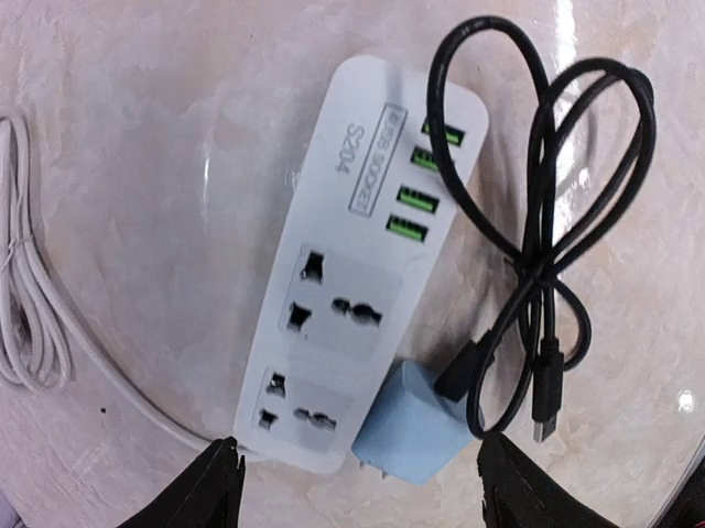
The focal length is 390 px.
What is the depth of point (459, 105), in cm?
10.4
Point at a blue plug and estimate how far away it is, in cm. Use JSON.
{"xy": [416, 427], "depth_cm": 13.9}
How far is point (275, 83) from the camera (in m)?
0.14
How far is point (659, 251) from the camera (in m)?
0.14
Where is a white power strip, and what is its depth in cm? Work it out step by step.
Pixel: (353, 264)
Endpoints: (279, 243), (422, 290)
Size in pixels = √((422 − 279)² + (290 − 243)²) = 151 px
Actual size ≈ 4.8 cm
Depth = focal length × actual size / size in pixels = 390 × 4.8 / 151 = 12.4 cm
